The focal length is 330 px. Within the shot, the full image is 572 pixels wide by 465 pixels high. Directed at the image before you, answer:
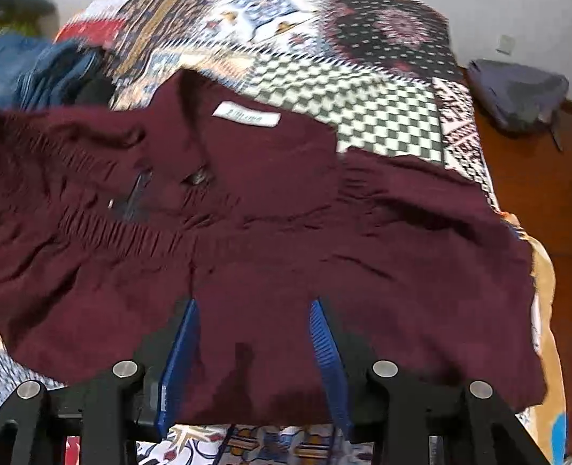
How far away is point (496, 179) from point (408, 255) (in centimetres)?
101.4

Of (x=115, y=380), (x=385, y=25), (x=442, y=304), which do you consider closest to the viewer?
(x=115, y=380)

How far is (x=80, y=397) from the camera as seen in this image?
0.063 metres

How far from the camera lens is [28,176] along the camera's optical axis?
0.785ft

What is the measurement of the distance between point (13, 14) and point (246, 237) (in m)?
1.708

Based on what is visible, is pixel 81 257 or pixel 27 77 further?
pixel 27 77

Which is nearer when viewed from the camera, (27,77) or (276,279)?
(276,279)

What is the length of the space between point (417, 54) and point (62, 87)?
0.522 m

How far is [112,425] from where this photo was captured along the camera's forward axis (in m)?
0.053

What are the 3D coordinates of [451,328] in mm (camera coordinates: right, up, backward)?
(105, -60, -182)

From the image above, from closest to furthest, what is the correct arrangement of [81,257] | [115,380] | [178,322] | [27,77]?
[115,380] → [178,322] → [81,257] → [27,77]

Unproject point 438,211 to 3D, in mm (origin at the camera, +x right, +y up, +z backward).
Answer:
(104, 14, -208)

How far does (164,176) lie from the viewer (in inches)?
10.76

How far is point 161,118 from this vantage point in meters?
0.273

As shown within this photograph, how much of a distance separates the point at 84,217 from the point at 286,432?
222mm

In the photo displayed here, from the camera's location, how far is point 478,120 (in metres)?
1.112

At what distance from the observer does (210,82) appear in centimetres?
31.1

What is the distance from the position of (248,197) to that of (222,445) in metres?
0.191

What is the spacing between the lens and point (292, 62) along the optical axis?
1.400 feet

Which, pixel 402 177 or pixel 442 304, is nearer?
pixel 442 304

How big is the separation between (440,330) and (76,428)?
193mm

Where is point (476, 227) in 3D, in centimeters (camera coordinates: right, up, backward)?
(13.2, 0.3, -20.1)

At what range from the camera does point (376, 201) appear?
23.1cm
